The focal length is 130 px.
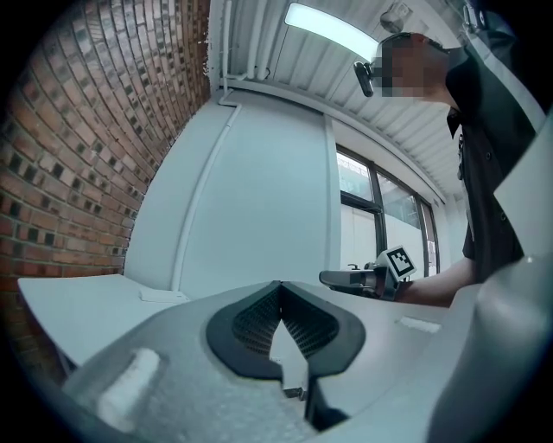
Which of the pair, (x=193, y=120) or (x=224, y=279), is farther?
(x=193, y=120)

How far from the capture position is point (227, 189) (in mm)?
789

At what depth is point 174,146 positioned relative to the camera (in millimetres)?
775

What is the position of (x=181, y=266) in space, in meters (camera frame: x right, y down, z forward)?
(-0.522, 0.270, 0.590)

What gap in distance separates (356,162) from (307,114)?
101.6cm

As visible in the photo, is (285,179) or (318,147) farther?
(318,147)

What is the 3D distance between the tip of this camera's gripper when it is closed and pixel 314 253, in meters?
0.757

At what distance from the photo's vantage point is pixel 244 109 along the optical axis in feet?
3.447

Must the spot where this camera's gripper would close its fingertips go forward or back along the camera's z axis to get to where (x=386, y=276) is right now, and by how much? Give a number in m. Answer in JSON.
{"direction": "forward", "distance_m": 0.083}

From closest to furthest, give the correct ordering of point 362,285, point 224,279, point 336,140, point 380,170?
point 362,285
point 224,279
point 336,140
point 380,170

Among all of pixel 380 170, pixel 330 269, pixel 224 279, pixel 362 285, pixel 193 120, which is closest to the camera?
pixel 362 285

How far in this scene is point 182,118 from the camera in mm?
765

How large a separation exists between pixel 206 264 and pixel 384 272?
2.484ft

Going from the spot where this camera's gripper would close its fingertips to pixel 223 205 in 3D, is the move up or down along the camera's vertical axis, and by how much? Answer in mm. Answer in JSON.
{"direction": "up", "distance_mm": 119}

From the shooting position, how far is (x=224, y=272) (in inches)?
25.61

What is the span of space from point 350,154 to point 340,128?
0.434m

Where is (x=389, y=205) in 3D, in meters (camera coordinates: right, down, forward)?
(1.706, -0.167, 1.656)

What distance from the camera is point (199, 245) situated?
0.657m

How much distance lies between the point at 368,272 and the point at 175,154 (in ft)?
3.983

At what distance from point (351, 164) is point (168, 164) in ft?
6.794

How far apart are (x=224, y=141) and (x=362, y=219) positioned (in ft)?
5.432

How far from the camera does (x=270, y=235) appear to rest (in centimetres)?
77.4

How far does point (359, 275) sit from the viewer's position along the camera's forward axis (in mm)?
215

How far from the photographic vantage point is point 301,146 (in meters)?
1.058

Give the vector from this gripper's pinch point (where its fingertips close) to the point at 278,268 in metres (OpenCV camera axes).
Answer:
(-0.006, 0.251, 0.621)

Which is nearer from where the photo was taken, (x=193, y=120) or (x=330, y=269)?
(x=330, y=269)

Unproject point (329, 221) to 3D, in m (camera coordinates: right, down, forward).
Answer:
(0.364, 0.039, 0.892)
